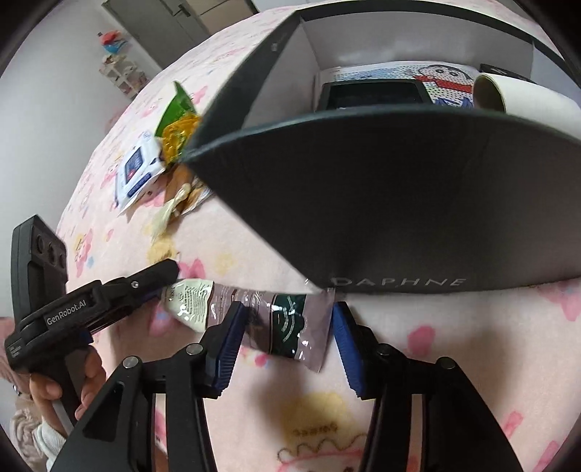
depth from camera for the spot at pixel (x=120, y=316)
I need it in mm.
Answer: 166
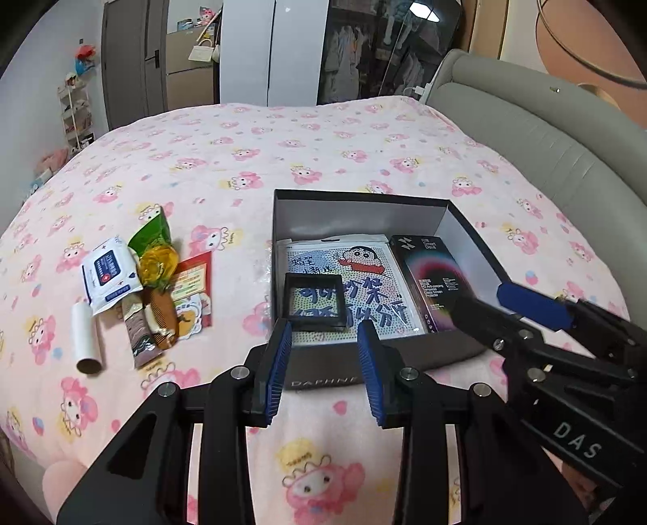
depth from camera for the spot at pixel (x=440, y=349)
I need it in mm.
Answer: 226
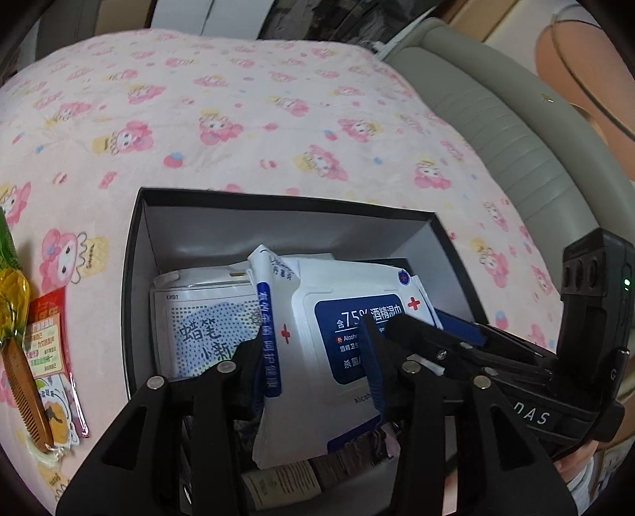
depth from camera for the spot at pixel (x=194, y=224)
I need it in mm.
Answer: 165
